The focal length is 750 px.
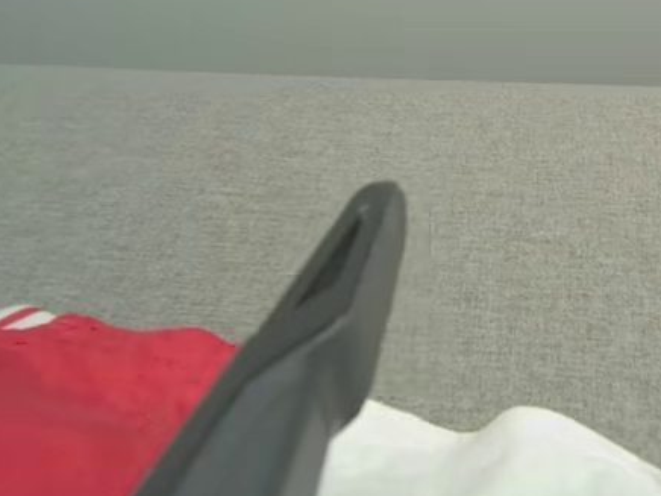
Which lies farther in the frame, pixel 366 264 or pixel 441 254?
pixel 441 254

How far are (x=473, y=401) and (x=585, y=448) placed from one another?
0.035m

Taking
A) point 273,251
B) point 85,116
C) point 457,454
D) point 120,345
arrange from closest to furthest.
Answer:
point 457,454 < point 120,345 < point 273,251 < point 85,116

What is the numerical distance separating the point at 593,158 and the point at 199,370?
165mm

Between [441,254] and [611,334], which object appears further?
[441,254]

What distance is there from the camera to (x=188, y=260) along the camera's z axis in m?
0.278

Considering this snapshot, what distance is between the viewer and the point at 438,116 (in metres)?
0.324

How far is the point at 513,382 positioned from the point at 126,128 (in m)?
0.208

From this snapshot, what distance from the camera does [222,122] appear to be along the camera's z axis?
1.119 ft

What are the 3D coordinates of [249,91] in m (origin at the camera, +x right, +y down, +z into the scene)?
(-0.037, -0.073, 0.363)

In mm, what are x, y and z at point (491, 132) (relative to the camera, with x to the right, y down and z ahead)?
(68, -48, 310)

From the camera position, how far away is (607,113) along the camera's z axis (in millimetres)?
315

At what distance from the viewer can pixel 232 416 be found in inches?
3.01

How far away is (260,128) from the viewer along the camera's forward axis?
333 millimetres

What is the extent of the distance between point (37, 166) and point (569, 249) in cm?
21.5

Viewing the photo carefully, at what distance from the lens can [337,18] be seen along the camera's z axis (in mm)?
555

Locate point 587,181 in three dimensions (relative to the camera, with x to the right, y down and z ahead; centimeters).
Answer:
(9.8, -2.4, 27.6)

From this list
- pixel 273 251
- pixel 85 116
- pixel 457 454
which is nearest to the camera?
pixel 457 454

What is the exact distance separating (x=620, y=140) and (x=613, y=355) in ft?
0.365

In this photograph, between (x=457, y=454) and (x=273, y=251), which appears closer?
(x=457, y=454)

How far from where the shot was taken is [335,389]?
0.085 meters

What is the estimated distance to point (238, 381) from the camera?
8.0 cm

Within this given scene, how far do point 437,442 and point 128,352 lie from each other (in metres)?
0.095
